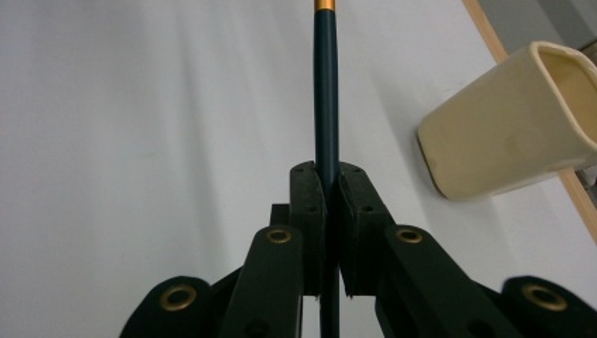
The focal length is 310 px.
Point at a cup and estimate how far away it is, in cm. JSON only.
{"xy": [510, 131], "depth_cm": 20.1}
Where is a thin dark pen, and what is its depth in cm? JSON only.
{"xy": [324, 45], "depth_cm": 8.4}
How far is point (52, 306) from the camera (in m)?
0.136
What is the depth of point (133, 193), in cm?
16.7
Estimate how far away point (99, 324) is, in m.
0.140
